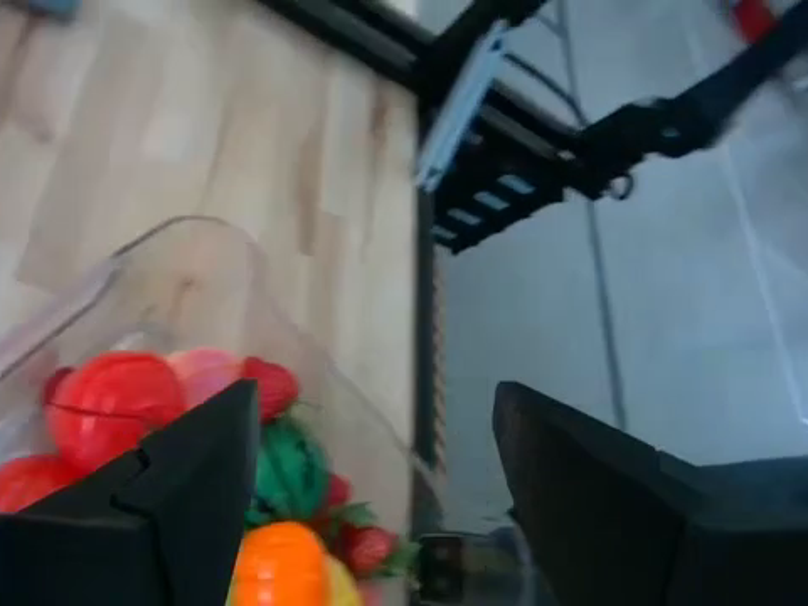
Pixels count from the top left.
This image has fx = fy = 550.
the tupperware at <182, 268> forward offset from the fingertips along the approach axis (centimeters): 23.6
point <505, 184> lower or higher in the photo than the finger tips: higher
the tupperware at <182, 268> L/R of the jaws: left
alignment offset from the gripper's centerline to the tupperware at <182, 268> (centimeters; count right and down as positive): -10.4, 3.9
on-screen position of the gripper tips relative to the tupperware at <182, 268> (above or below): below
